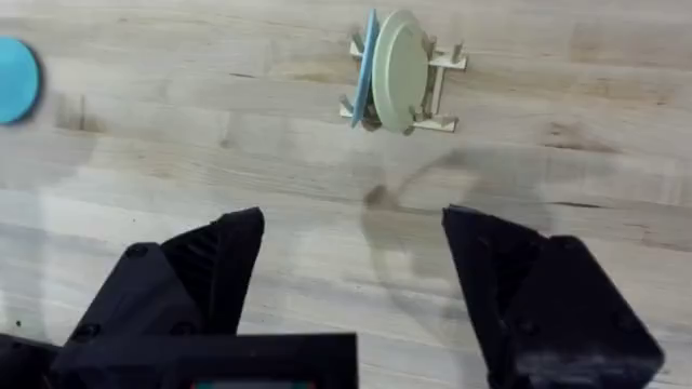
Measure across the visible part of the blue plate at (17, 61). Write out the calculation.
True size: about 10.1 cm
Opposite edges: (19, 42), (19, 119)
Apparent size = 119 - 42 = 77 px
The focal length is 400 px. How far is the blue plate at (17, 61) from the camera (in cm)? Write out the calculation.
Distance from the camera = focal length * true size / apparent size = 400 * 10.1 / 77 = 52.5 cm
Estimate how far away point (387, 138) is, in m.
0.450
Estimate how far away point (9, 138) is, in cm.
53.1
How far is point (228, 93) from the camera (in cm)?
48.0
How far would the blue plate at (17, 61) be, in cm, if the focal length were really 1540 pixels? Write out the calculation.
Distance from the camera = focal length * true size / apparent size = 1540 * 10.1 / 77 = 202.0 cm
